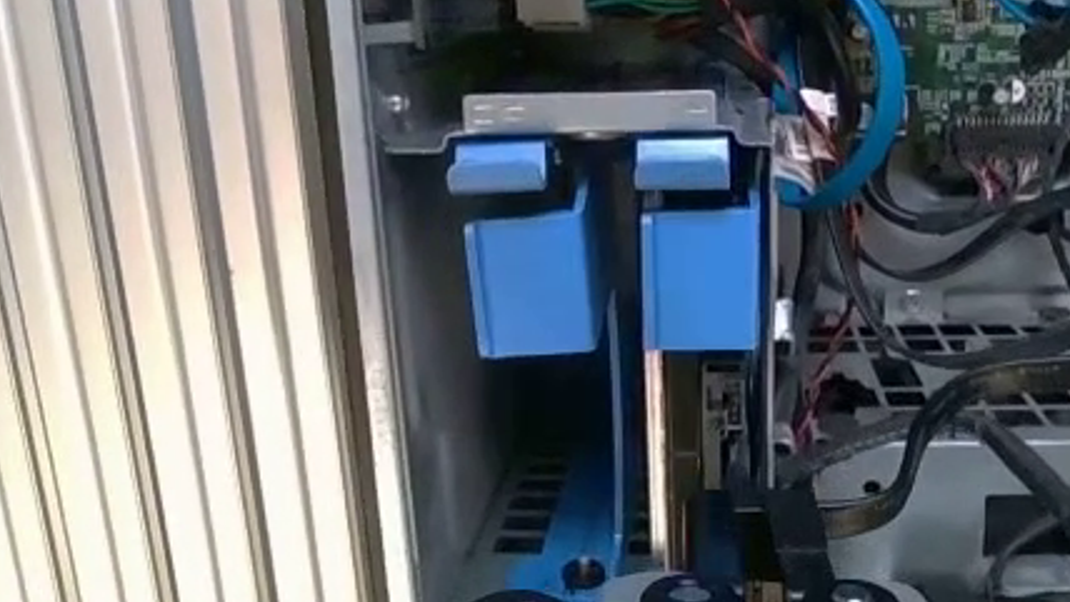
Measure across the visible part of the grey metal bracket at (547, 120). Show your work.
Real size ≈ 7.2 cm
Edges: (376, 124), (768, 115)
Size in the image = √((768 - 376)² + (124 - 115)²) = 392 px
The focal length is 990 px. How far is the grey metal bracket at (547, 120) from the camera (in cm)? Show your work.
Depth = focal length × real size / size in the image = 990 × 7.2 / 392 = 18.2 cm
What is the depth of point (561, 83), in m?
0.194
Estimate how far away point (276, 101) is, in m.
0.334
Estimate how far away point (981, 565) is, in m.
0.250
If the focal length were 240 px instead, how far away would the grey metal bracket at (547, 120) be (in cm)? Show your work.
Depth = focal length × real size / size in the image = 240 × 7.2 / 392 = 4.4 cm
